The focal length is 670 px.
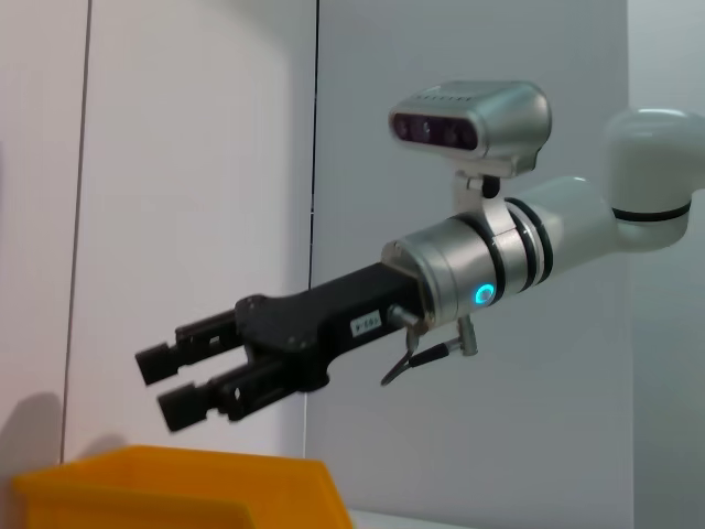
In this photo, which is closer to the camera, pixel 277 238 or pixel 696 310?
pixel 277 238

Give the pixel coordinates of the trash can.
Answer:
(166,485)

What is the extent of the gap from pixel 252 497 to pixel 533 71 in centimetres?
58.8

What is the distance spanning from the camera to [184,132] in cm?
67.3

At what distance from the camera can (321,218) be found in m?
0.909

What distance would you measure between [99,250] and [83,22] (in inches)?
7.40

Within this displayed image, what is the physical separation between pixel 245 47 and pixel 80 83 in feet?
0.865

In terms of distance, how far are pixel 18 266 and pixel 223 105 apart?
31.4cm

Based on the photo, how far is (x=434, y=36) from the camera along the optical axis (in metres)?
0.870

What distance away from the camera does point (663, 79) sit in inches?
84.06

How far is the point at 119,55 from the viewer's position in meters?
0.595

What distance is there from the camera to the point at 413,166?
2.839 ft

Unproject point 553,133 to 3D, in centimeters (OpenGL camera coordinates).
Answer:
(24.8, 15.9, -80.4)

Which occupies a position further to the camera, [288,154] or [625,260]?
[288,154]

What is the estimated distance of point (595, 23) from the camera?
79.8cm

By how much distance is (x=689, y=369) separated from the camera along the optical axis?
1.629m

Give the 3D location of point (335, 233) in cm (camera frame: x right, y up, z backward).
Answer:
(-1.3, 4.6, -89.9)

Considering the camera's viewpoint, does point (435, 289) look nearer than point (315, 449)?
Yes
